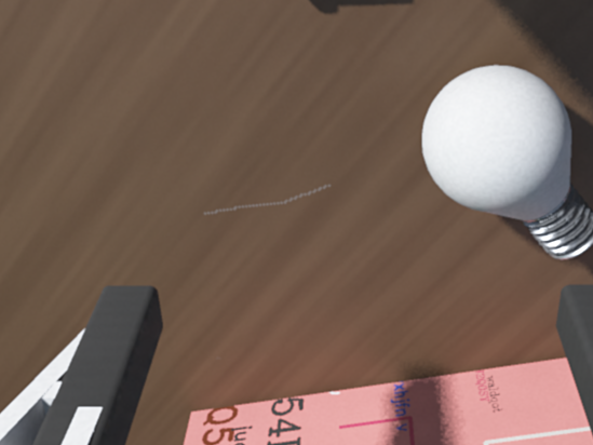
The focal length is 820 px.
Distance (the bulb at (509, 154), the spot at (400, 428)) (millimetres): 77
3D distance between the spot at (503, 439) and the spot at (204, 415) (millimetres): 73
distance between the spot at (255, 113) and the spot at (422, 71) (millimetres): 34
